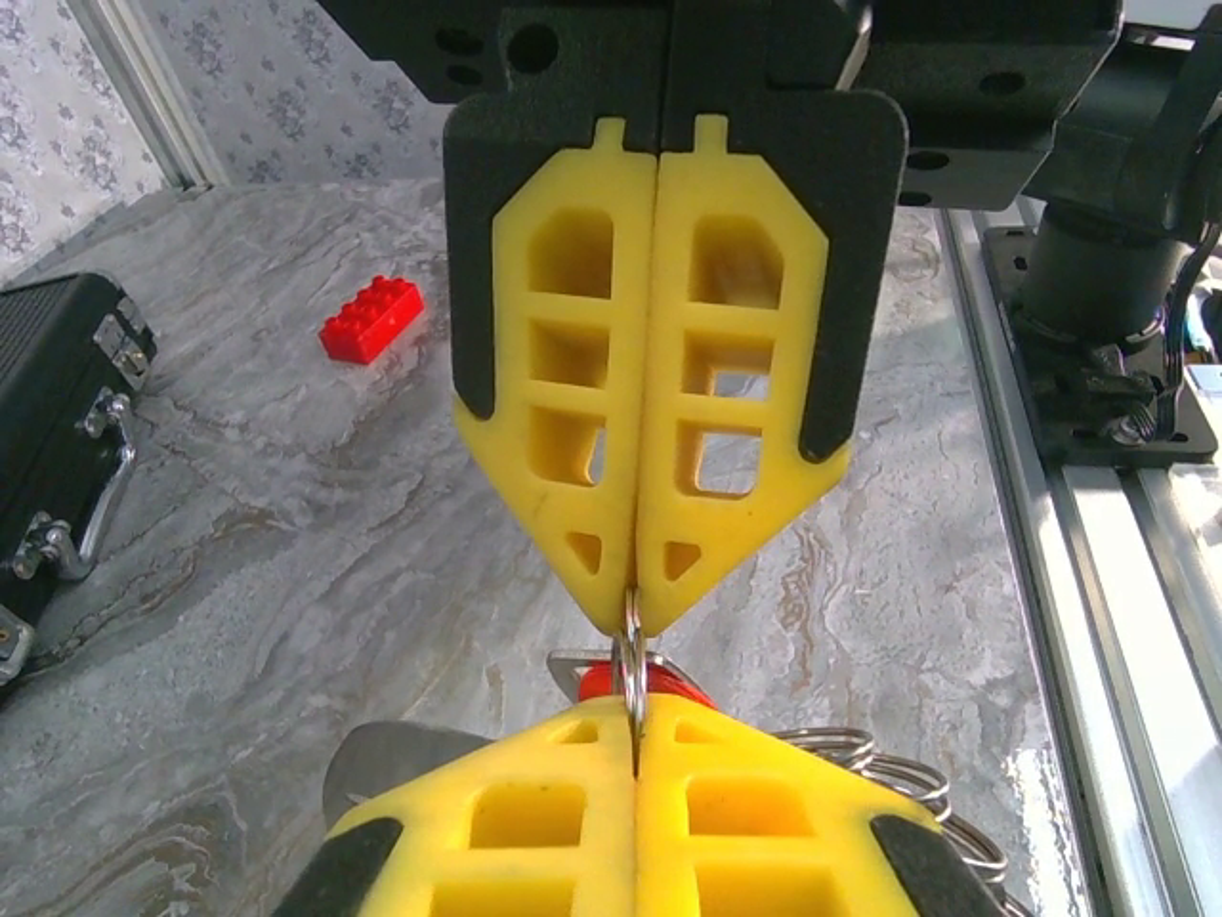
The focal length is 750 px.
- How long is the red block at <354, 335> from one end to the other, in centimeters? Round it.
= 7
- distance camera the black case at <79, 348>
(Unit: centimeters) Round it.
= 40
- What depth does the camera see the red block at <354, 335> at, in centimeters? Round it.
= 45
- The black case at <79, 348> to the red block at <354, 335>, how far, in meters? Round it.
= 0.14
